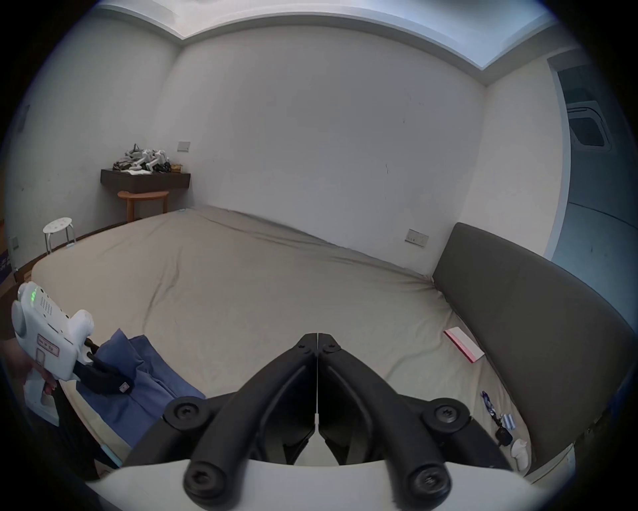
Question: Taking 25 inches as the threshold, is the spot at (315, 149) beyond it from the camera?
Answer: yes

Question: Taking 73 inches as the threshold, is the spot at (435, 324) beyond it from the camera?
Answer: no

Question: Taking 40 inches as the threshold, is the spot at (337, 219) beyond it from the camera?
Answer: yes

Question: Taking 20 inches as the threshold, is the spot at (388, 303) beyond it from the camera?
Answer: yes

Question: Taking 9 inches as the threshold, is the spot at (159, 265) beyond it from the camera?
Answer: yes

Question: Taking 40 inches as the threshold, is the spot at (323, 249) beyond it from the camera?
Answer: yes

